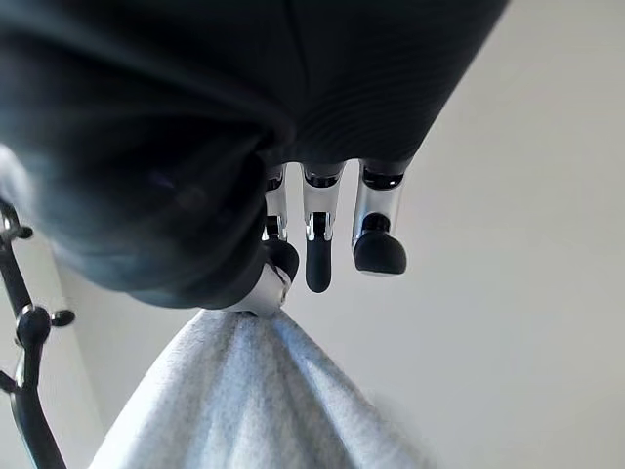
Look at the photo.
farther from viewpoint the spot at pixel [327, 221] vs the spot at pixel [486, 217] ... The spot at pixel [486, 217]
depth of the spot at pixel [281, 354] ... 9.4 centimetres
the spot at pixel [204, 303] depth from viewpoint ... 8.1 centimetres
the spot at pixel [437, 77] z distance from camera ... 6.2 centimetres
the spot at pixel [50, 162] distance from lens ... 4.6 centimetres
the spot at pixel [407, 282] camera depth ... 47.8 centimetres
